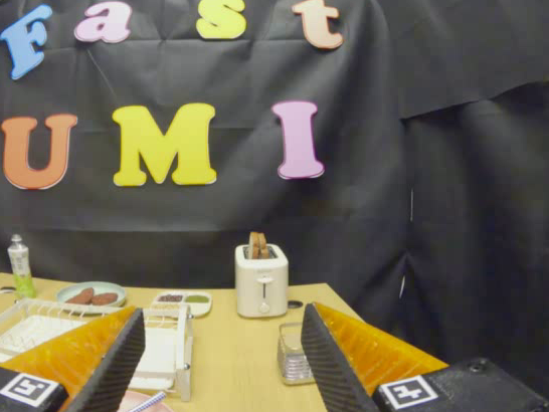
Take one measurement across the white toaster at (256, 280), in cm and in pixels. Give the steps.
Physical span ≈ 12.0 cm
Edge pixels: (235, 281), (286, 280)
Span in the image = √((286 − 235)² + (281 − 280)²) = 51 px
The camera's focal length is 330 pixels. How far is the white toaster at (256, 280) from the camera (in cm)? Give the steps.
Depth = focal length × physical span / span in the image = 330 × 12.0 / 51 = 77.6 cm
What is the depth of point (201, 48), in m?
1.057
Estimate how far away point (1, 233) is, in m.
0.968
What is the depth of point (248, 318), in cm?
73.2
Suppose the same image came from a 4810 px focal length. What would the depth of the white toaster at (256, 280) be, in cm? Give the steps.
Depth = focal length × physical span / span in the image = 4810 × 12.0 / 51 = 1131.8 cm
